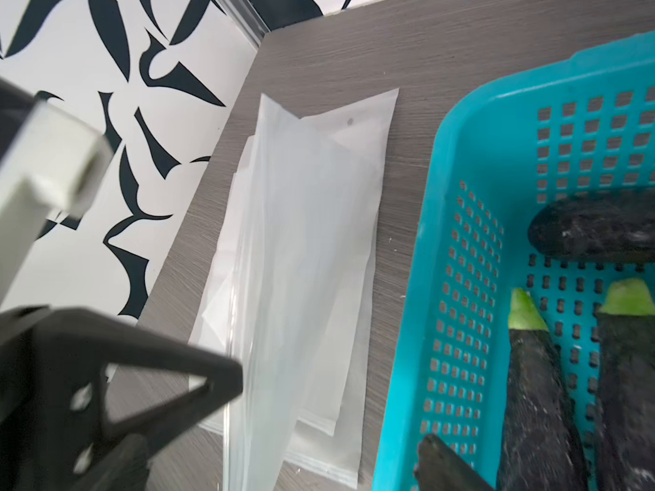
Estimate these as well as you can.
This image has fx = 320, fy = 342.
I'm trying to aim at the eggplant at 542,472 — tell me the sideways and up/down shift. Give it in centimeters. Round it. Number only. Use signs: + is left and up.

(-14, -8)

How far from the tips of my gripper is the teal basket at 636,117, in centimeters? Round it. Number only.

23

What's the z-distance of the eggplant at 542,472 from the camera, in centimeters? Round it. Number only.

17

